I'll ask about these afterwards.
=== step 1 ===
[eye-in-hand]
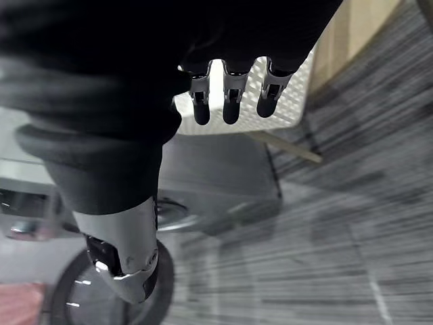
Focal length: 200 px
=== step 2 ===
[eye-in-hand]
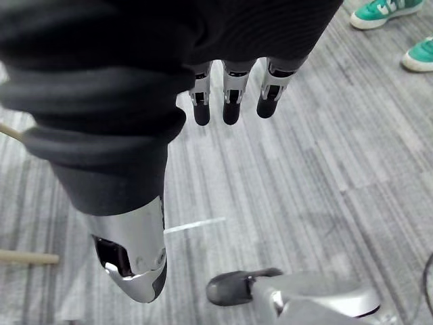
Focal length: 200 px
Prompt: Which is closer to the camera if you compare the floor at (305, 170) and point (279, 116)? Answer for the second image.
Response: the floor at (305, 170)

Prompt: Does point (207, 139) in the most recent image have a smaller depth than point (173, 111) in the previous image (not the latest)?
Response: no

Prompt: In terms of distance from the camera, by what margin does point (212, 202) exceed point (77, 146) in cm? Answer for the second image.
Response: 57.3 centimetres

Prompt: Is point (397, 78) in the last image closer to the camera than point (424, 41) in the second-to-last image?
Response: no

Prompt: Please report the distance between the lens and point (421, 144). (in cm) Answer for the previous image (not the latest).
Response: 49.9 centimetres

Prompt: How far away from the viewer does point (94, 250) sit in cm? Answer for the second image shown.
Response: 62.4 centimetres

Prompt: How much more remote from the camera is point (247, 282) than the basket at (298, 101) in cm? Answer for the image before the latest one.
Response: 61.9 centimetres

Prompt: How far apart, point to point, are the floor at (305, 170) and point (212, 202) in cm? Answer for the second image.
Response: 29.5 centimetres

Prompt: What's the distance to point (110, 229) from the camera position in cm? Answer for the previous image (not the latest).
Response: 7.1 centimetres

